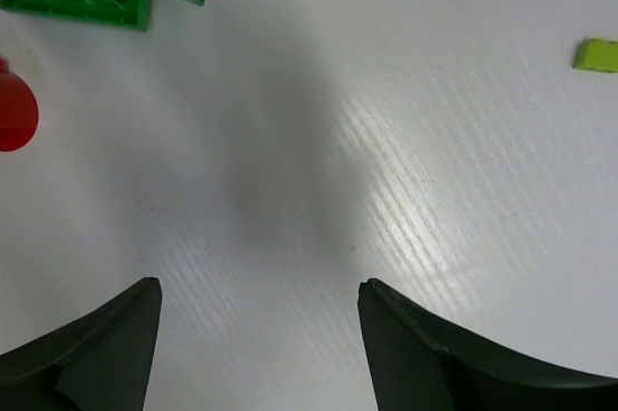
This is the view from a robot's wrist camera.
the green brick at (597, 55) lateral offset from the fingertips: 14 cm right.
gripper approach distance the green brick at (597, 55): 9 cm.
